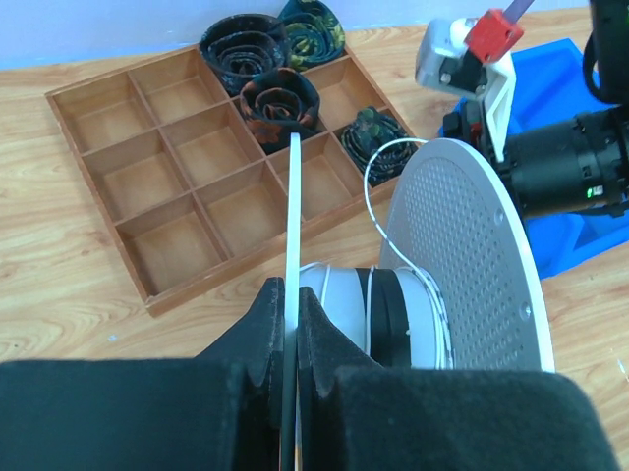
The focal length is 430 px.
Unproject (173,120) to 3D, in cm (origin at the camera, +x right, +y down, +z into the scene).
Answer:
(-15.2, -12.4, 45.0)

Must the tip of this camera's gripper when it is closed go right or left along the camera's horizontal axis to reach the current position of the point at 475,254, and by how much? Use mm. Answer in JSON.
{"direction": "right", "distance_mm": 61}

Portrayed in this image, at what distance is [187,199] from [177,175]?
45mm

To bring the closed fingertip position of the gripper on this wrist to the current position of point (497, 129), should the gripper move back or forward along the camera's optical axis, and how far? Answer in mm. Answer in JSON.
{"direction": "forward", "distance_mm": 103}

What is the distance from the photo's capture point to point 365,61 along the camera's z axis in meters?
0.595

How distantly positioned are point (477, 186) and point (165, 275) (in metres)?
0.356

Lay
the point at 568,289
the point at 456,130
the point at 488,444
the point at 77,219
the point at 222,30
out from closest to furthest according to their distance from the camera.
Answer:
1. the point at 488,444
2. the point at 456,130
3. the point at 77,219
4. the point at 222,30
5. the point at 568,289

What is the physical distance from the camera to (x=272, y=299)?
121 millimetres

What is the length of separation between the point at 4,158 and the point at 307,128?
0.334 metres

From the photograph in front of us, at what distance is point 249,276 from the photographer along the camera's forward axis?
449mm

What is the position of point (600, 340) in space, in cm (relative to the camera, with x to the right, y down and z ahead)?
(32.9, 12.1, 50.0)

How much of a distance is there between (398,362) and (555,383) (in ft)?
0.414

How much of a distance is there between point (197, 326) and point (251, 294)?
0.063 metres

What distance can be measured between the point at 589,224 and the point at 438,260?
1.599ft

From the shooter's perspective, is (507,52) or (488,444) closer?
(488,444)

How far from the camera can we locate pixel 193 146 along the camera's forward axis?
0.490 metres

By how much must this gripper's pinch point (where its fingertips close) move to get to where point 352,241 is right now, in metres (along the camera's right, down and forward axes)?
(0.050, -0.013, 0.338)

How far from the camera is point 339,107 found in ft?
1.805

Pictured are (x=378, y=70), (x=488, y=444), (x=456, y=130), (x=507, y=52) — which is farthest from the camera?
(x=378, y=70)

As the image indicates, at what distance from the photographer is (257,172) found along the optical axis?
461 millimetres

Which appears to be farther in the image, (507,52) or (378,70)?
(378,70)

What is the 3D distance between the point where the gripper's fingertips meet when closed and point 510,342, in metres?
0.070

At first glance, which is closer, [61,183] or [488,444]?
[488,444]

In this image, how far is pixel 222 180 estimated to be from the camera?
1.437 ft

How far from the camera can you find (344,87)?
0.562 m

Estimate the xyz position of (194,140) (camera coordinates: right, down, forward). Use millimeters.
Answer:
(-142, -111, 492)

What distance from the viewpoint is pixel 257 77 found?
0.457 metres
